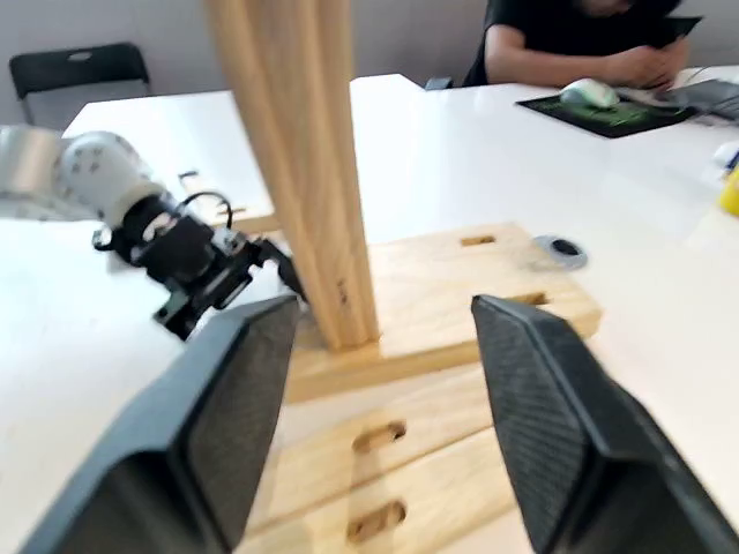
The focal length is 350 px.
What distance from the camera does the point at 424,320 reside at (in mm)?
255

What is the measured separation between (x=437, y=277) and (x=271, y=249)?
134 millimetres

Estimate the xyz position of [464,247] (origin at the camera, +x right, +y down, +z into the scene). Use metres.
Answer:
(0.083, -0.043, 0.320)

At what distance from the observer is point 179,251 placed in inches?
9.17

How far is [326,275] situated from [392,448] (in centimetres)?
10.0

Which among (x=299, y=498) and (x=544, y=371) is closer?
(x=544, y=371)

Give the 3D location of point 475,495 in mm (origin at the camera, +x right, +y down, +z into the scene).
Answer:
(49, 97, 170)

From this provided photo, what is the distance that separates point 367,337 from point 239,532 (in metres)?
0.17

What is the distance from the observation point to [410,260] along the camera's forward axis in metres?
0.31

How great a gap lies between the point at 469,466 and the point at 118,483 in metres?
0.17

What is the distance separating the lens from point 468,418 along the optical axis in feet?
0.65

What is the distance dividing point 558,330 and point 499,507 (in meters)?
0.14

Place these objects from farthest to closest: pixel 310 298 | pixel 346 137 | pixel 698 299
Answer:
pixel 698 299
pixel 310 298
pixel 346 137

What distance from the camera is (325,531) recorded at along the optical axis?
0.16 meters

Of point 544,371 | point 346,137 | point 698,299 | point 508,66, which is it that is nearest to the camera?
point 544,371

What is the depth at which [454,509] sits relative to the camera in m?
0.17

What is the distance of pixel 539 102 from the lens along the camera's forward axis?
76.6 centimetres

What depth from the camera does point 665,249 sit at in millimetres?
355

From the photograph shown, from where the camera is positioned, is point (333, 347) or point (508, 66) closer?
point (333, 347)

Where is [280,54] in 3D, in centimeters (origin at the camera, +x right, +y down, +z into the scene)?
(-3.0, -7.6, 11.1)

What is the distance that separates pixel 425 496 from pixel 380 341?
0.322ft

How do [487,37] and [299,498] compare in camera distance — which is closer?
[299,498]

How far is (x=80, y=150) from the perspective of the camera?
0.757ft
